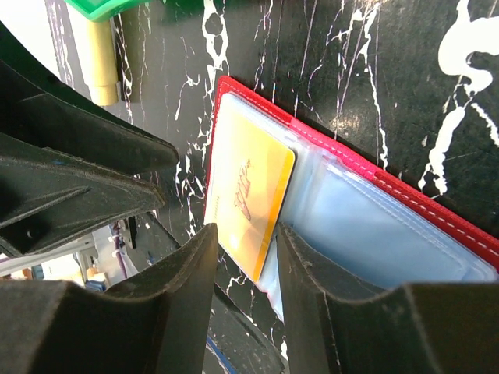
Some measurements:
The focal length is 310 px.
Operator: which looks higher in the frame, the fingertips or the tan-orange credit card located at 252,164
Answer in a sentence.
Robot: The tan-orange credit card located at 252,164 is higher in the frame.
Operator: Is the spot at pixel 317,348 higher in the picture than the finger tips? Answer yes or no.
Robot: No.
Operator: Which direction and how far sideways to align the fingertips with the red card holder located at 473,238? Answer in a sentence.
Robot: To line the gripper up with the red card holder located at 473,238, it needs to move 0.066 m to the right.
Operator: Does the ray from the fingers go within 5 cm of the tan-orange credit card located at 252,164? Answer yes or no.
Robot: Yes.
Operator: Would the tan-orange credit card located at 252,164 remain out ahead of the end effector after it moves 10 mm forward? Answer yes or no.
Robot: Yes.
